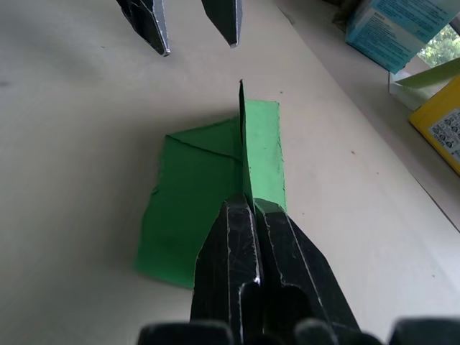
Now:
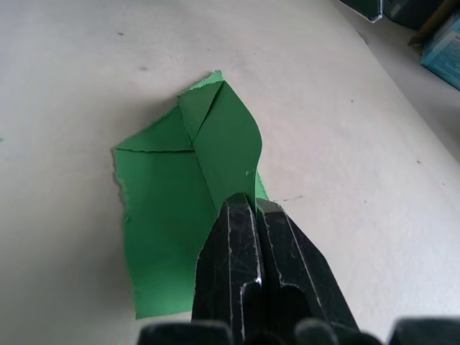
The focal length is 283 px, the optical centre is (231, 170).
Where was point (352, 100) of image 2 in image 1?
[281, 93]
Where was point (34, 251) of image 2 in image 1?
out of view
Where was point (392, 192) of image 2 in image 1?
[330, 195]
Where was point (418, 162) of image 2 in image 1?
[352, 152]
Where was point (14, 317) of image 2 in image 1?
out of view
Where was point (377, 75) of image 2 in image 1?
[305, 59]
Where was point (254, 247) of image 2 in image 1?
on the gripper
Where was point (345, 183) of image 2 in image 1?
hidden
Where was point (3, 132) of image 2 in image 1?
out of view
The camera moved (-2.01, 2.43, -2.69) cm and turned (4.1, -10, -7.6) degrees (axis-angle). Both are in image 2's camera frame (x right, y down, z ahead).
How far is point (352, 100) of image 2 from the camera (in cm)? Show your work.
Match in image 1: (281, 93)
Lens distortion: small
Corrected for the turn = (281, 93) rotated by (-4.1, 10, 7.6) degrees = (342, 122)
Parallax in y = 122 - 100 = 22 px
Pixels from centre = 122 - 170 = -48 px
Depth = (focal length * move down - pixels from centre * move ahead) / parallax = (283 * 2.43 - (-48) * (-2.69)) / 22 = (687.69 - 129.12) / 22 = 558.57 / 22 = 25.4 cm
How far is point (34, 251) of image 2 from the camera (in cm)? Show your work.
Match in image 1: out of view, so can't triangulate
Depth by eye ≈ 9.6 cm
